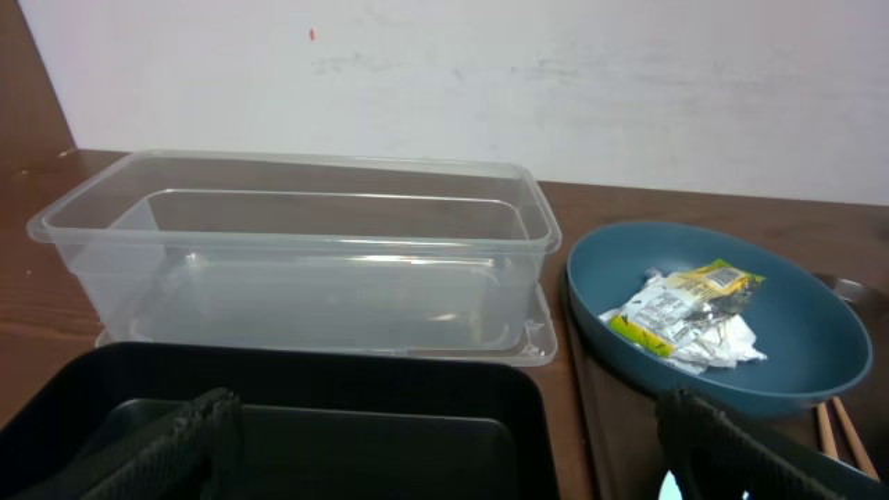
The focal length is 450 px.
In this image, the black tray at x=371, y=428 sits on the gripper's left.
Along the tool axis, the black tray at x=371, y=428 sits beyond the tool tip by 0.133 meters.
